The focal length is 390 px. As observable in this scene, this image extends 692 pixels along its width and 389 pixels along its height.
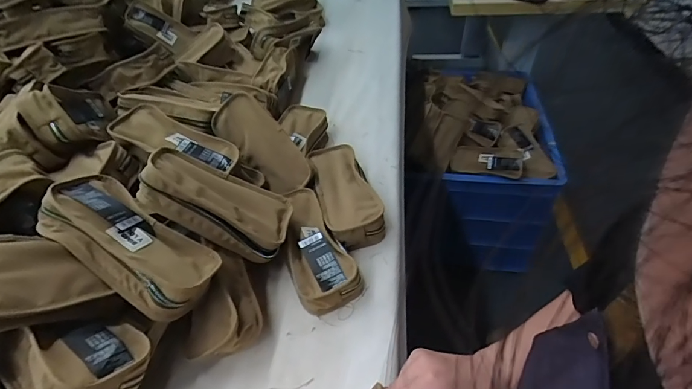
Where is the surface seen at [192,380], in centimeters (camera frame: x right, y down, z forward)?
(-18.5, 22.4, 46.5)

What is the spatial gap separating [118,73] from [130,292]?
0.515 m

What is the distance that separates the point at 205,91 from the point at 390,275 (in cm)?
51.4

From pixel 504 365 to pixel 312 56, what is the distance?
2.946 feet

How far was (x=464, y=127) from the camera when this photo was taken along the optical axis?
45.58 inches

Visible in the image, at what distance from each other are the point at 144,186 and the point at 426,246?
3.266 ft

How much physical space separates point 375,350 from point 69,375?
314 mm

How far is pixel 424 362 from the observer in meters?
0.337

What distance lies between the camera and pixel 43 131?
546mm

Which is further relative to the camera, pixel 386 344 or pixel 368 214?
pixel 368 214

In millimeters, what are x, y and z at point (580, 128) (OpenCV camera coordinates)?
(756, -211, 1245)

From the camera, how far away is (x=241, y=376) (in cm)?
46.4

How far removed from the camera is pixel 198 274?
1.381 ft

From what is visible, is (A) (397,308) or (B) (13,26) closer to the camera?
(A) (397,308)

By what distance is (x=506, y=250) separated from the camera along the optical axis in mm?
1295

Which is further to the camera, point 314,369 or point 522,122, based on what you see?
point 522,122

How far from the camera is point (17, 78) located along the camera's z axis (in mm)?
669

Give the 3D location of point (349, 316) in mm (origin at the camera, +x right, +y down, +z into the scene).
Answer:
(4, 159, 506)

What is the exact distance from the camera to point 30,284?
351mm

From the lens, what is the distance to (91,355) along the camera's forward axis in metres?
0.343

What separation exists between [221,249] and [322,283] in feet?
0.453

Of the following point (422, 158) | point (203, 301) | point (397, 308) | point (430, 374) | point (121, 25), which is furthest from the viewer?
point (422, 158)

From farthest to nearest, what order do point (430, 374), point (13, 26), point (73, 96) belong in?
1. point (13, 26)
2. point (73, 96)
3. point (430, 374)
